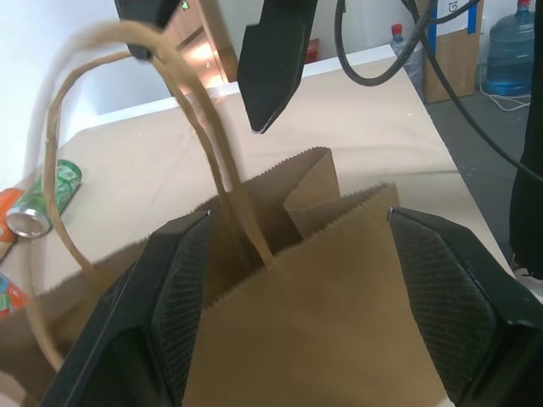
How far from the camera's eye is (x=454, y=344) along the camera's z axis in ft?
0.225

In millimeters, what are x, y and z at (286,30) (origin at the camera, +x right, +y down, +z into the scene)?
(7, -77, 145)

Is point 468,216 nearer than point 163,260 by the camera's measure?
No

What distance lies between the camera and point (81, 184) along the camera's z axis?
569 millimetres

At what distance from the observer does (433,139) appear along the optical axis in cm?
39.1

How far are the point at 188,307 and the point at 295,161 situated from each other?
0.105 m

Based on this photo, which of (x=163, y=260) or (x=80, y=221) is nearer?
(x=163, y=260)

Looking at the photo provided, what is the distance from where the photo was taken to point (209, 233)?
97 millimetres

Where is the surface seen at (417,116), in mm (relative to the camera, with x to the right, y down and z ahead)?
(194, -119, 440)

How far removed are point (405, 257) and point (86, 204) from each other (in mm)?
527

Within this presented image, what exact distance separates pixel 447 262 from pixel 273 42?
0.119 meters

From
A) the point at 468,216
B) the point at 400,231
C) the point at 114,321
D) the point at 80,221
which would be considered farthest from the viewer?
the point at 80,221

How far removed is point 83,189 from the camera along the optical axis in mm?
553

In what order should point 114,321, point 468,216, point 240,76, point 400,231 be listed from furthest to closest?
1. point 468,216
2. point 240,76
3. point 400,231
4. point 114,321

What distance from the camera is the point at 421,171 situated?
1.148ft

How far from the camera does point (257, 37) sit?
14.8 cm

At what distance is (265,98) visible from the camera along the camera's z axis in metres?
0.146

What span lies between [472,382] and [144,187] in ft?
1.624

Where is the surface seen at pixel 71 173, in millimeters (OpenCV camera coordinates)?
(-323, -53, 538)

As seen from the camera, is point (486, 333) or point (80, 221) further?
point (80, 221)

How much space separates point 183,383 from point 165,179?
45.7 centimetres

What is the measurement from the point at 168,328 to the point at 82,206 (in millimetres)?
521

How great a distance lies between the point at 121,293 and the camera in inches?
2.48
